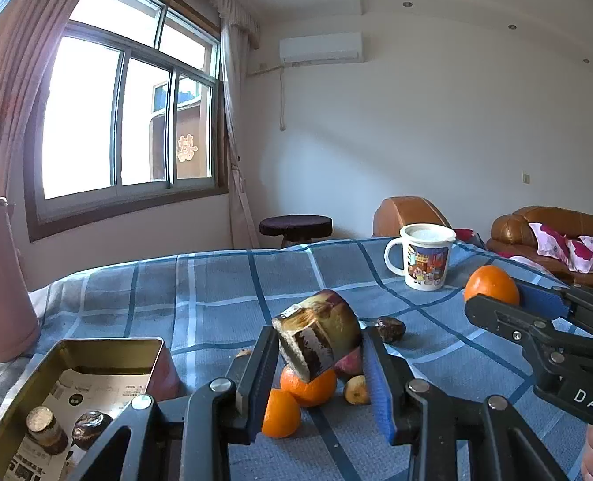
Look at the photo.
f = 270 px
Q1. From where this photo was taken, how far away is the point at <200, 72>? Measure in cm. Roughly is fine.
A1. Estimated at 186cm.

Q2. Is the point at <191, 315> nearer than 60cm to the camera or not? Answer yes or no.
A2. yes

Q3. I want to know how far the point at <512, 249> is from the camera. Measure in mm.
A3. Roughly 1749mm.

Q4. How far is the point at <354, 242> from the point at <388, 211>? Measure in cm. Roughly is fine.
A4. ~120cm

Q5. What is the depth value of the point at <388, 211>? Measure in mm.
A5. The depth is 1604mm.

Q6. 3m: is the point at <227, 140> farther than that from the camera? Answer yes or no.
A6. no

